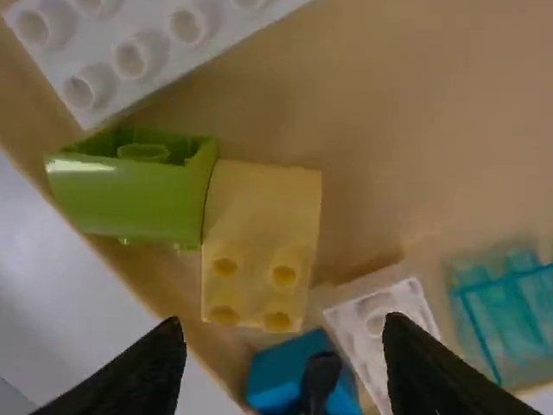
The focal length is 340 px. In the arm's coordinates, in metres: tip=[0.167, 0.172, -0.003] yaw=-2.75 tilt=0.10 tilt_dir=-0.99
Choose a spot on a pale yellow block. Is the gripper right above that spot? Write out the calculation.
Pale yellow block: at (261, 247)
Going straight down, the gripper lands at: (286, 311)
Offset right in the picture ≈ -0.007 m
Offset up in the picture ≈ 0.023 m
Picture right, in the arm's axes = (cos(yaw), sin(yaw)) = (cos(-2.75), sin(-2.75)) = (-0.924, -0.382)
Picture up, in the arm's axes = (-sin(yaw), cos(yaw)) = (0.382, -0.924)
Move = offset right · picture right + offset up · picture up = -0.007 · (-0.924, -0.382) + 0.023 · (0.382, -0.924) = (0.015, -0.019) m
New position = tip + move = (0.167, 0.172) + (0.015, -0.019) = (0.182, 0.153) m
Distance to move = √(0.015² + (-0.019)²) = 0.024 m
Lined up (within 0.02 m)? 0.024 ≥ 0.02, so no
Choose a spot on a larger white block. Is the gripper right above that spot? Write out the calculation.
Larger white block: at (147, 43)
Going straight down, the gripper lands at: (286, 311)
Offset right in the picture ≈ -0.036 m
Offset up in the picture ≈ 0.076 m
Picture right, in the arm's axes = (cos(yaw), sin(yaw)) = (cos(-2.75), sin(-2.75)) = (-0.924, -0.382)
Picture up, in the arm's axes = (-sin(yaw), cos(yaw)) = (0.382, -0.924)
Move = offset right · picture right + offset up · picture up = -0.036 · (-0.924, -0.382) + 0.076 · (0.382, -0.924) = (0.062, -0.056) m
New position = tip + move = (0.167, 0.172) + (0.062, -0.056) = (0.229, 0.116) m
Distance to move = √(0.062² + (-0.056)²) = 0.084 m
Lined up (within 0.02 m)? 0.084 ≥ 0.02, so no
